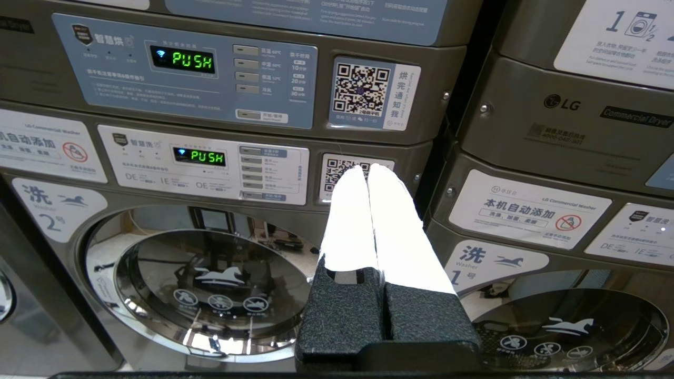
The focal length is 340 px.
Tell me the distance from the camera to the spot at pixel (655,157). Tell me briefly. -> About 40.7 cm.
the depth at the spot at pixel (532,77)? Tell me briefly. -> Estimated at 37.6 cm.
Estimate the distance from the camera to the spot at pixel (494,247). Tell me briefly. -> About 54.5 cm from the camera.
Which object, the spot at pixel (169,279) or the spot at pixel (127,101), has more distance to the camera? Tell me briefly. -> I'd go with the spot at pixel (169,279).
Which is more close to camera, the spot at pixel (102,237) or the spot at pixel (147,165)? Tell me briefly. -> The spot at pixel (147,165) is the nearer one.
